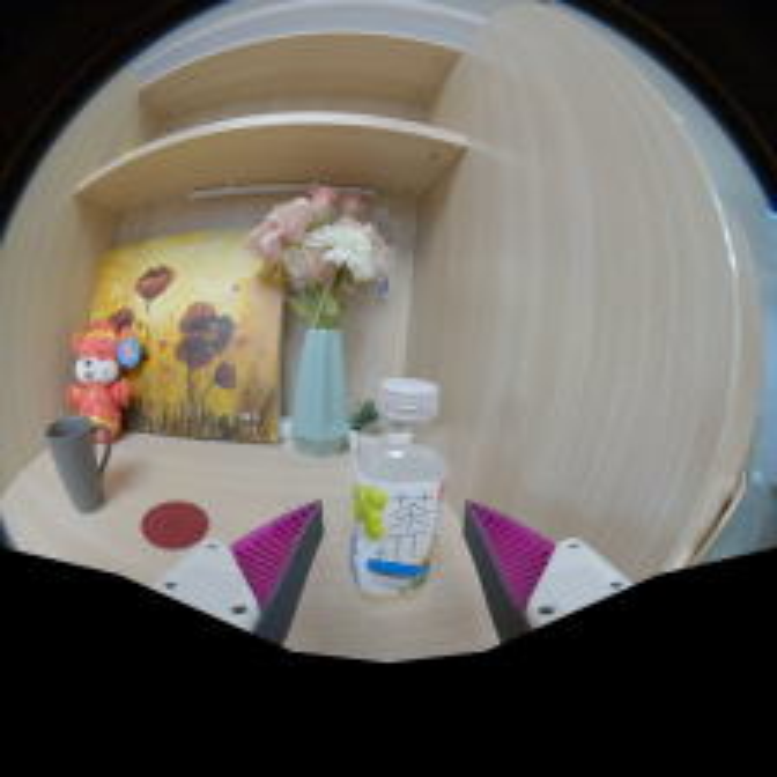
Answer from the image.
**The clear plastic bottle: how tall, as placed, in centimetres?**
17.7

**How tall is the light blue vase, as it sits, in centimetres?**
19.1

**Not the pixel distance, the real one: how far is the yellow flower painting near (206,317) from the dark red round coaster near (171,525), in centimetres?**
36.7

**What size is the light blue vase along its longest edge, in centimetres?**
19.4

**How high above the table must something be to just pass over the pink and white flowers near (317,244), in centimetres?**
41.0

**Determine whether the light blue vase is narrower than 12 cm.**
Yes

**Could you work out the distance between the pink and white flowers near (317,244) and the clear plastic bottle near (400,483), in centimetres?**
32.9

